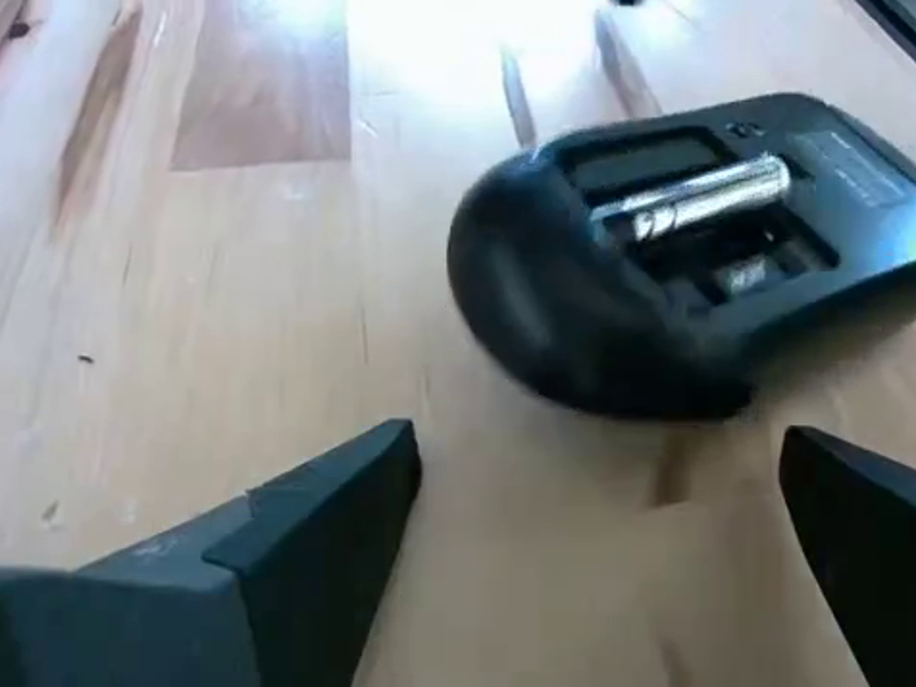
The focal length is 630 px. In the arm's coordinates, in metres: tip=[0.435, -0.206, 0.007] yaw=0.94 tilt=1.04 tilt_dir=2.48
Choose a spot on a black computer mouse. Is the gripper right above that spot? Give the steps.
Black computer mouse: pixel (668, 241)
Going straight down, the gripper lands at: (601, 454)
Offset right in the picture: about 0.009 m
Offset up in the picture: about 0.023 m
Picture right, in the arm's axes = (cos(yaw), sin(yaw)) = (cos(0.94), sin(0.94)) = (0.590, 0.808)
Picture up, in the arm's axes = (-sin(yaw), cos(yaw)) = (-0.808, 0.590)
Move = offset right * picture right + offset up * picture up = 0.009 * (0.590, 0.808) + 0.023 * (-0.808, 0.590) = (-0.013, 0.021) m
New position = tip + move = (0.435, -0.206) + (-0.013, 0.021) = (0.422, -0.185) m
Distance to move = sqrt((-0.013)^2 + 0.021^2) = 0.025 m
Lined up (within 0.02 m)? 0.025 >= 0.02, so no
